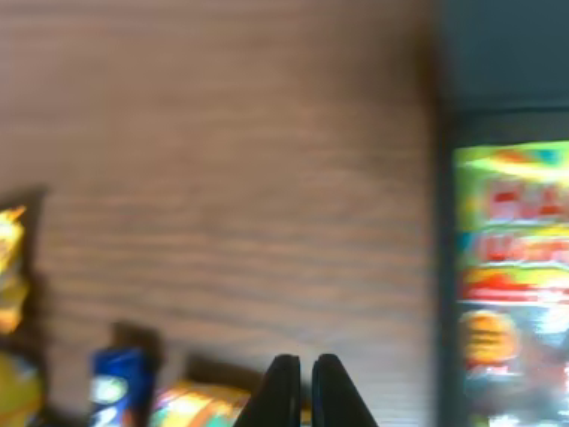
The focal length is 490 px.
what is distance between the point at (115, 405) and the point at (196, 418)
Roughly is fine. Spell it out. Answer: four centimetres
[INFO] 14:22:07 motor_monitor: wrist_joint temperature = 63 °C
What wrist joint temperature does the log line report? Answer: The log line reports a wrist joint temperature of 63 °C.
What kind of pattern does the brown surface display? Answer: Wood grain
So how far away from us is the spot at pixel (176, 317) in this picture? Roughly is fine. Spell it out. Answer: twenty-eight centimetres
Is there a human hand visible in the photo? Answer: No, there is no human hand visible in the photo.
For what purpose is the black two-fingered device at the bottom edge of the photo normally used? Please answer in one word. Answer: Gripping
